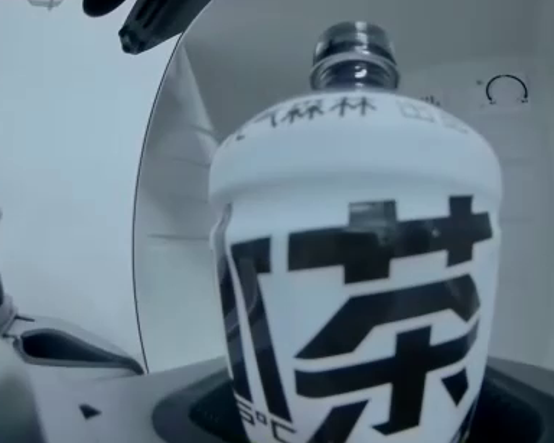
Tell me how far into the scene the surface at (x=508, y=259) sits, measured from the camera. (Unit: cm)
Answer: around 12.0 centimetres
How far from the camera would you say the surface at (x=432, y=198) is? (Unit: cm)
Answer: around 5.6 centimetres
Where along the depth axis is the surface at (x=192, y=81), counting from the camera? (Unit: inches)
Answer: around 9.4 inches
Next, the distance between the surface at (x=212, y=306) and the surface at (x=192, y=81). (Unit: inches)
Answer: around 10.0 inches
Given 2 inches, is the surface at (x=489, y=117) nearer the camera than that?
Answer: nope
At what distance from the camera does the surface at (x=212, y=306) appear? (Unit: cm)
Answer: around 25.2 centimetres
